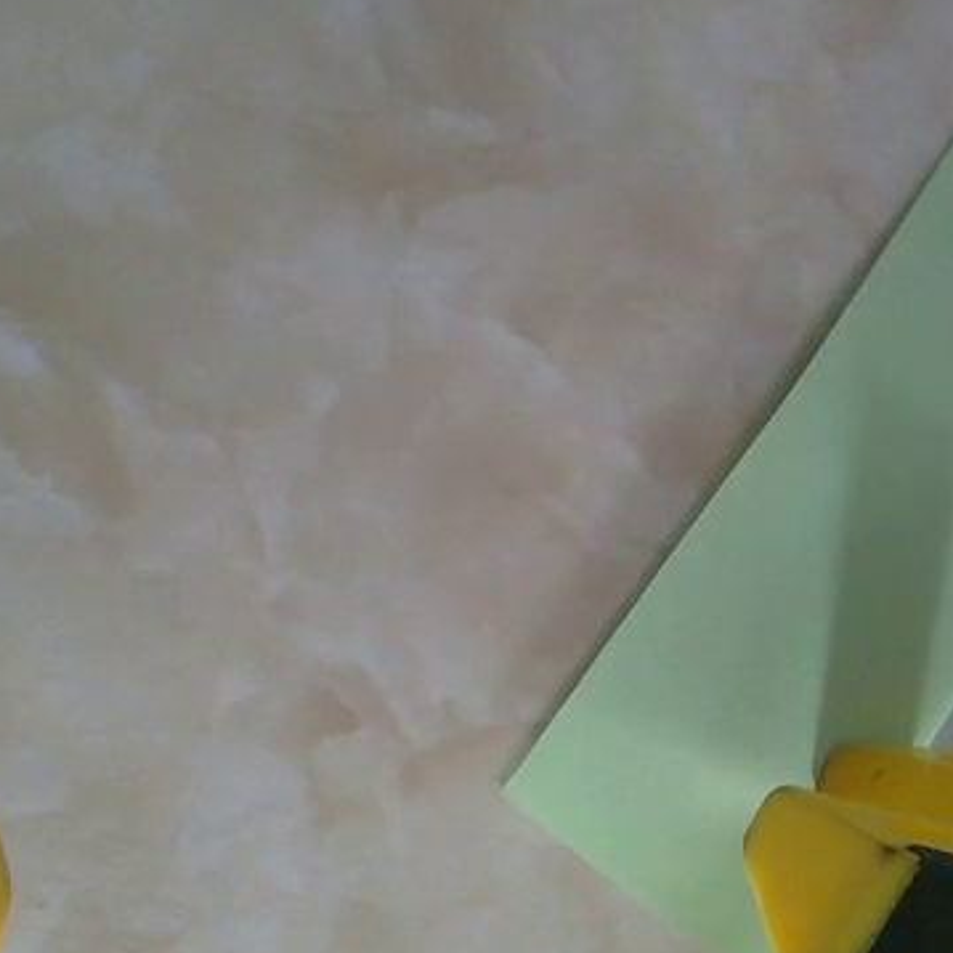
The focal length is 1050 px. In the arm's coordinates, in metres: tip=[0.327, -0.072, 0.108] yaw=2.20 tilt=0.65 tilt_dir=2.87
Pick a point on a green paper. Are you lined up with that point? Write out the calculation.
Green paper: pixel (834, 593)
Where the gripper would land, going straight down: (229, 646)
Offset right in the image ~ 0.138 m
Offset up in the image ~ -0.002 m
Image right, in the arm's axes = (cos(yaw), sin(yaw)) = (cos(2.20), sin(2.20)) = (-0.589, 0.808)
Image up, in the arm's axes = (-sin(yaw), cos(yaw)) = (-0.808, -0.589)
Move = offset right * image right + offset up * image up = 0.138 * (-0.589, 0.808) + (-0.002) * (-0.808, -0.589) = (-0.080, 0.113) m
New position = tip + move = (0.327, -0.072) + (-0.080, 0.113) = (0.247, 0.041) m
Distance to move = sqrt((-0.080)**2 + 0.113**2) = 0.138 m
Lined up (within 0.02 m)? 0.138 >= 0.02, so no
